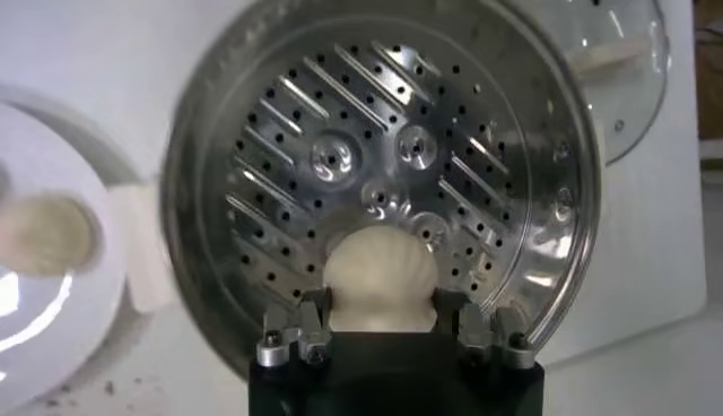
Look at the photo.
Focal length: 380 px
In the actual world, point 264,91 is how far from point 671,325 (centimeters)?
around 69.2 centimeters
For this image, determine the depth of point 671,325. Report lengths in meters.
around 0.587 meters
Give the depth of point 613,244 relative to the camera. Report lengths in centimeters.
around 55.4 centimeters
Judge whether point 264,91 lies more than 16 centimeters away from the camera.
yes
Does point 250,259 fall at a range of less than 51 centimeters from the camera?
yes
